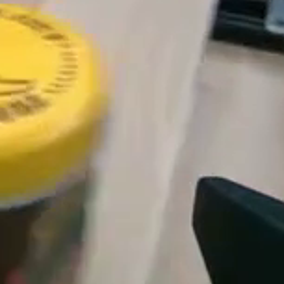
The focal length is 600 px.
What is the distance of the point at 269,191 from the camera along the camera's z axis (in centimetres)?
46.6

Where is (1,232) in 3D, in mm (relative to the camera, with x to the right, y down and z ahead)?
(-25, 16, 105)

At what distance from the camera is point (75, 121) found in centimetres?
10.1

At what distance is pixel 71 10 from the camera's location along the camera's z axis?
1.106 feet

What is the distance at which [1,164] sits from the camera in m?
0.10

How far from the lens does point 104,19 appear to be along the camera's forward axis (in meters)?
0.33

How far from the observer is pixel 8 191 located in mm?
99

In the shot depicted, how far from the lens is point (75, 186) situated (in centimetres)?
11.1

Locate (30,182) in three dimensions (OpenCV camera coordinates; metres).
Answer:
(-0.018, 0.007, 0.100)

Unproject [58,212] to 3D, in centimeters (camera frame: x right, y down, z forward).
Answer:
(-1.5, 1.3, 11.1)

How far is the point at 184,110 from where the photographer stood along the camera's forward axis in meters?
0.28

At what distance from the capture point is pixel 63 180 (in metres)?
0.11
